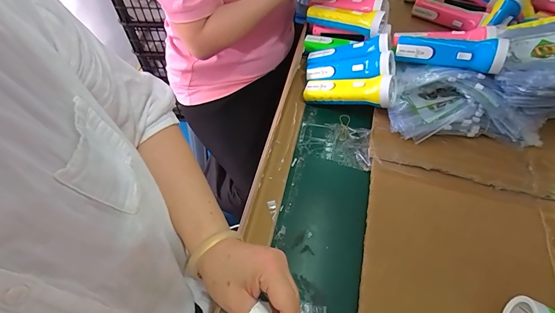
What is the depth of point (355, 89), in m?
0.542
